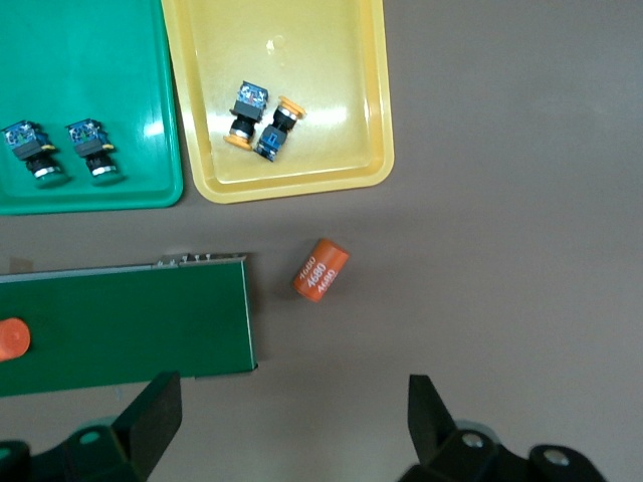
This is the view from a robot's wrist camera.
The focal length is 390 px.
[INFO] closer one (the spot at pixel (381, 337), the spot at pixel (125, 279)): The spot at pixel (125, 279).
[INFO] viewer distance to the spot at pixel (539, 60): 540 mm.
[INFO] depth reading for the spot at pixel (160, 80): 491 mm.
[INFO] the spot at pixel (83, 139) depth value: 475 mm.
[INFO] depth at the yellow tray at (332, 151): 537 mm.
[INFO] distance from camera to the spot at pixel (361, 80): 522 mm.
